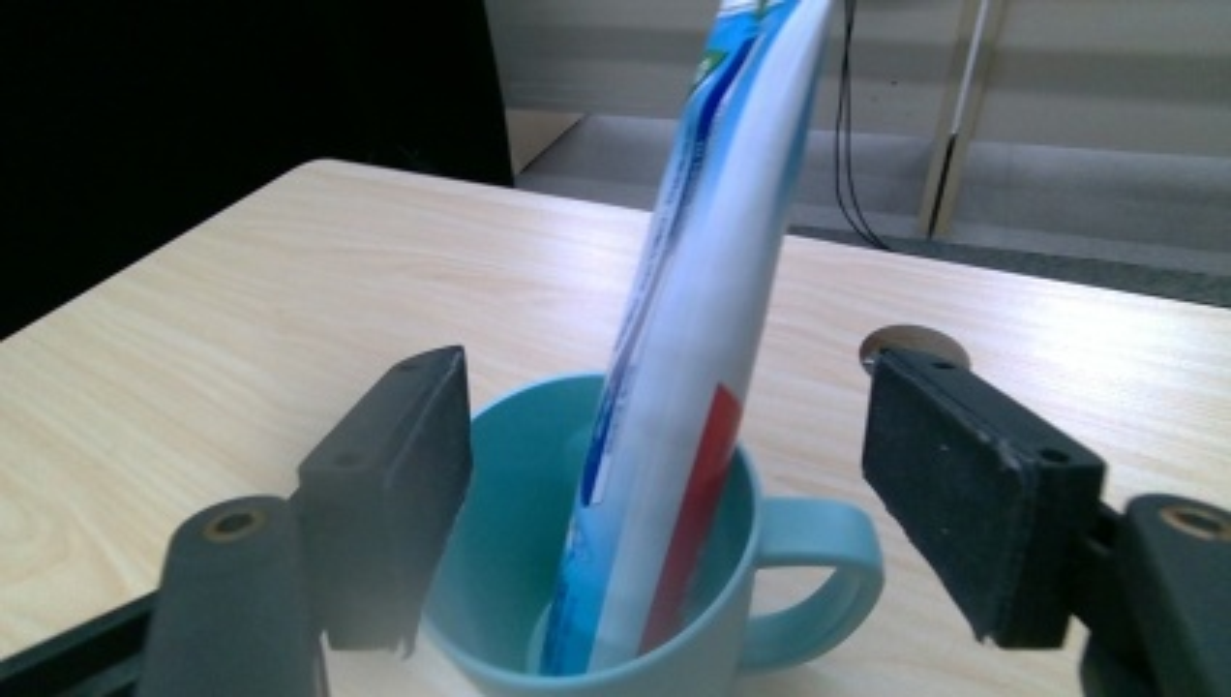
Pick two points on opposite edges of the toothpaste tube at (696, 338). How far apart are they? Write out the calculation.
Actual span ~ 2.9 cm
Edges: (626, 321), (753, 353)
Span in pixels = sqrt((753 - 626)**2 + (353 - 321)**2) = 131 px
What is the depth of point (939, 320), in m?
0.329
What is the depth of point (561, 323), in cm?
36.8
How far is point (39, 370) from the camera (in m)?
0.405
